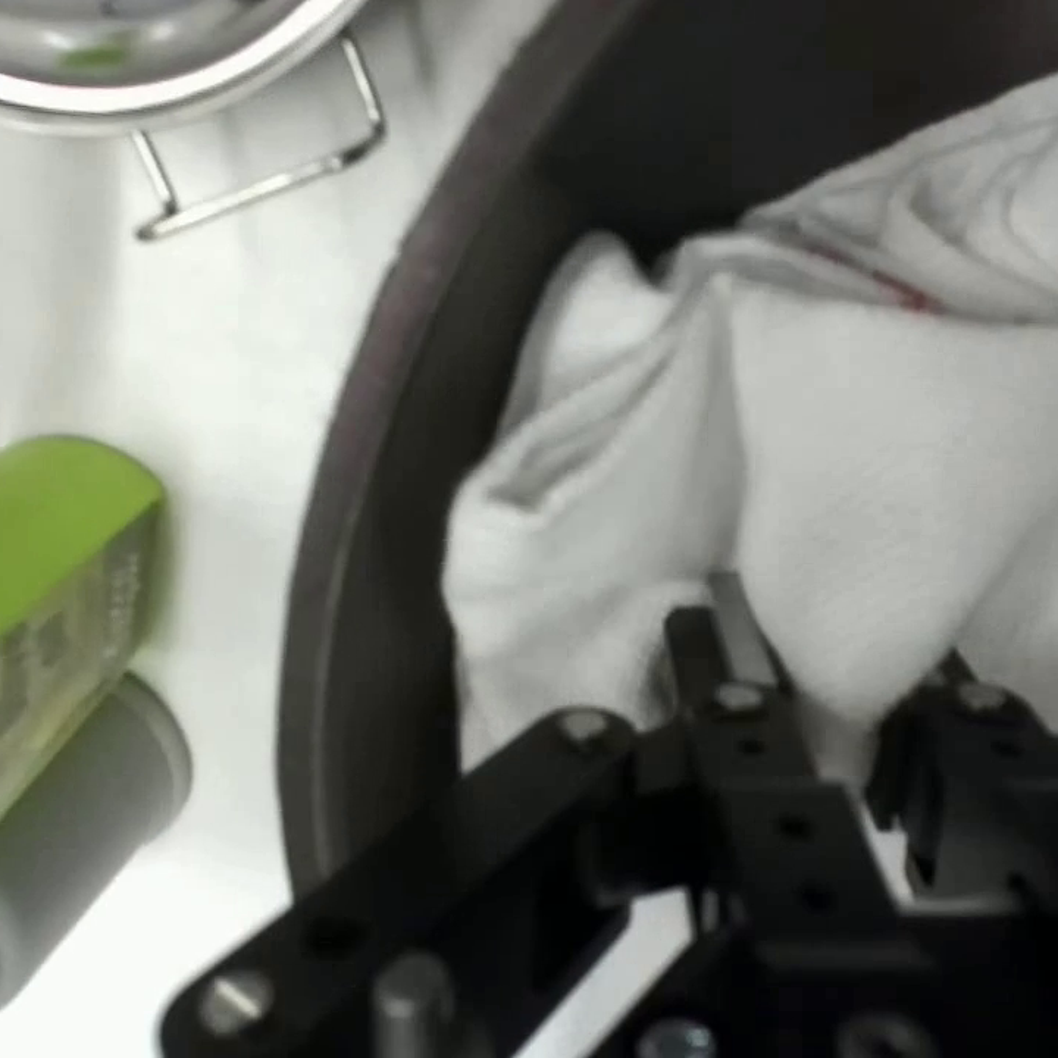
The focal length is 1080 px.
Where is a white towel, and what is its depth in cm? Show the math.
Position in the image: (848, 413)
Endpoints: (795, 194), (862, 766)
Apparent span = sqrt((862 - 795)^2 + (766 - 194)^2) = 576 px
Real span: about 8.3 cm
Distance = focal length * real span / apparent span = 1080 * 8.3 / 576 = 15.6 cm
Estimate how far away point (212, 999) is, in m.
0.081
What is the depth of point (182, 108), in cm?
13.3
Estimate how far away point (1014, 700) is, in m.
0.131
